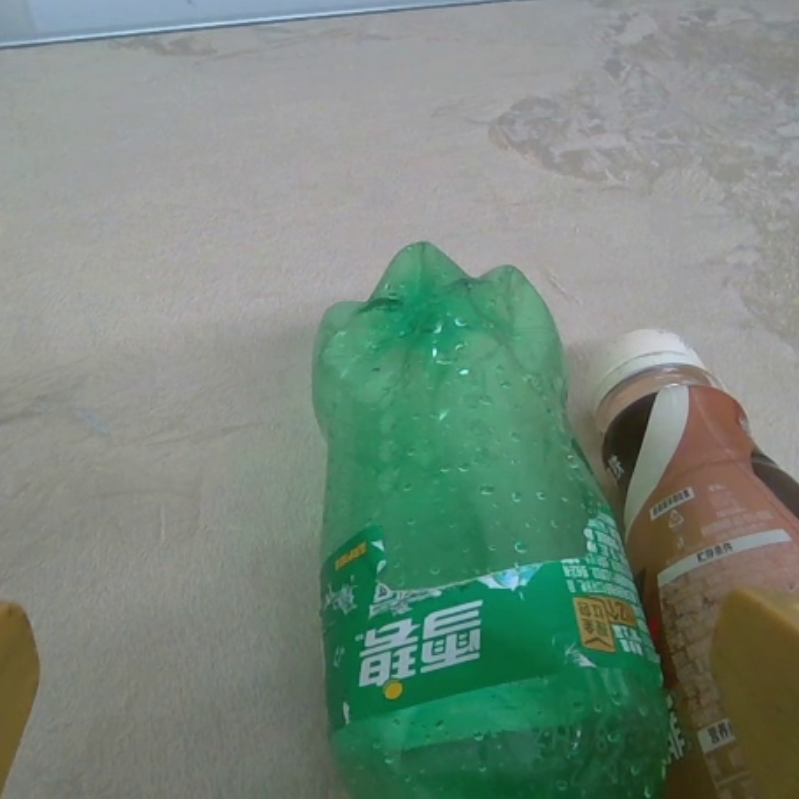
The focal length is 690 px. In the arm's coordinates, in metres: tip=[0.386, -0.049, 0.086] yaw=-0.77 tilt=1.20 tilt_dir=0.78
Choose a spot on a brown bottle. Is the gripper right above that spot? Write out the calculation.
Brown bottle: pixel (721, 523)
Going straight down, the gripper lands at: (359, 686)
Error right in the picture ≈ 0.073 m
Error up in the picture ≈ 0.031 m
Picture right, in the arm's axes = (cos(yaw), sin(yaw)) = (cos(-0.77), sin(-0.77)) = (0.718, -0.696)
Picture up, in the arm's axes = (-sin(yaw), cos(yaw)) = (0.696, 0.718)
Move = error right * picture right + error up * picture up = 0.073 * (0.718, -0.696) + 0.031 * (0.696, 0.718) = (0.074, -0.029) m
Goal = tip + move = (0.386, -0.049) + (0.074, -0.029) = (0.460, -0.078) m
Distance to move = sqrt(0.074^2 + (-0.029)^2) = 0.079 m
Lined up (within 0.02 m)? 0.079 >= 0.02, so no
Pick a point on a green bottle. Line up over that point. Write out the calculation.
Green bottle: pixel (494, 668)
Going straight down, the gripper lands at: (359, 686)
Error right in the picture ≈ 0.021 m
Error up in the picture ≈ 0.000 m
Picture right, in the arm's axes = (cos(yaw), sin(yaw)) = (cos(-0.77), sin(-0.77)) = (0.718, -0.696)
Picture up, in the arm's axes = (-sin(yaw), cos(yaw)) = (0.696, 0.718)
Move = error right * picture right + error up * picture up = 0.021 * (0.718, -0.696) + 0.000 * (0.696, 0.718) = (0.015, -0.015) m
Goal = tip + move = (0.386, -0.049) + (0.015, -0.015) = (0.401, -0.064) m
Distance to move = sqrt(0.015^2 + (-0.015)^2) = 0.021 m
Already lined up (within 0.02 m)? 0.021 >= 0.02, so no
